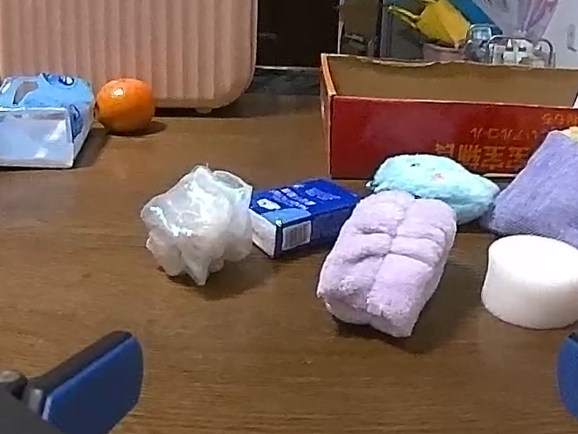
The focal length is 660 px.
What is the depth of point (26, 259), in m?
0.385
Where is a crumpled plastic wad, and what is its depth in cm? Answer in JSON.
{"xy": [196, 223], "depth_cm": 35.2}
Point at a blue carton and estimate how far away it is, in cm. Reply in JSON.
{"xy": [304, 215], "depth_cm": 41.4}
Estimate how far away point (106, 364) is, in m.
0.120
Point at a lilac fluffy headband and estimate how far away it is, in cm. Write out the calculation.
Location: (388, 265)
Edge pixels: (335, 240), (440, 279)
Size in pixels = √((440 − 335)² + (279 − 240)²) = 112 px
Real size ≈ 5.8 cm
Depth = focal length × real size / size in pixels = 660 × 5.8 / 112 = 34.2 cm
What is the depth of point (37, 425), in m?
0.078
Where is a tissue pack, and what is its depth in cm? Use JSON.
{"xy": [33, 123], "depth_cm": 52.8}
